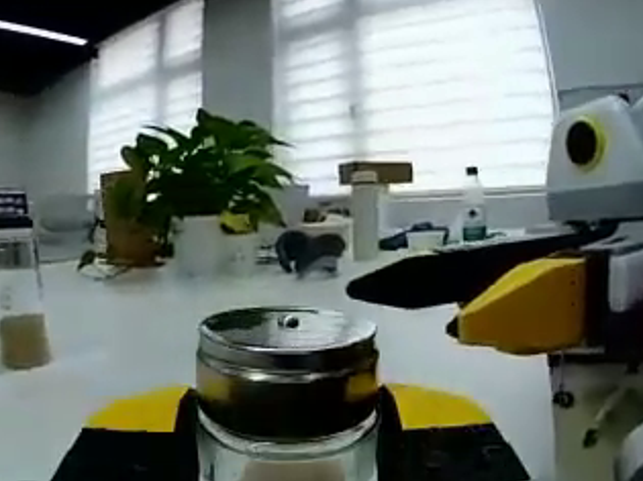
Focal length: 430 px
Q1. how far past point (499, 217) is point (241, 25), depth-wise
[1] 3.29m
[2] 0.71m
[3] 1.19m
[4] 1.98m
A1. 2

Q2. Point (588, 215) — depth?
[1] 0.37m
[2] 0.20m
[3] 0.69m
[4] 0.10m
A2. 2

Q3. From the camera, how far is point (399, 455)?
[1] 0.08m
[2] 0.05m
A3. 1

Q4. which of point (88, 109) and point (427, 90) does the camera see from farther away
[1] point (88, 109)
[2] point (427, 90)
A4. 1

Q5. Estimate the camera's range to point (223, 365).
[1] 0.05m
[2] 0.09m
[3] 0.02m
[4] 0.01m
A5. 2

